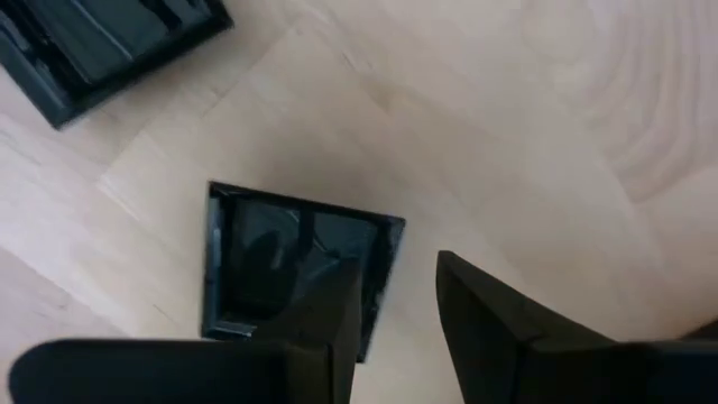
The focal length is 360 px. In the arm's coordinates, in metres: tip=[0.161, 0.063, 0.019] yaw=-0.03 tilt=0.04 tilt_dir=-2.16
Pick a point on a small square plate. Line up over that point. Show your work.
Small square plate: at (294, 269)
Where the gripper would land: (389, 219)
Error right in the image ≈ -0.035 m
Error up in the image ≈ -0.015 m
Image right, in the arm's axes = (cos(yaw), sin(yaw)) = (cos(-0.03), sin(-0.03)) = (1.000, -0.030)
Image up, in the arm's axes = (-sin(yaw), cos(yaw)) = (0.030, 1.000)
Move = error right × image right + error up × image up = -0.035 × (1.000, -0.030) + (-0.015) × (0.030, 1.000) = (-0.035, -0.014) m
Target = tip + move = (0.161, 0.063) + (-0.035, -0.014) = (0.126, 0.049) m
Length of the move = √((-0.035)² + (-0.014)²) = 0.038 m
Lined up before moving (within 0.02 m)? 0.038 ≥ 0.02, so no
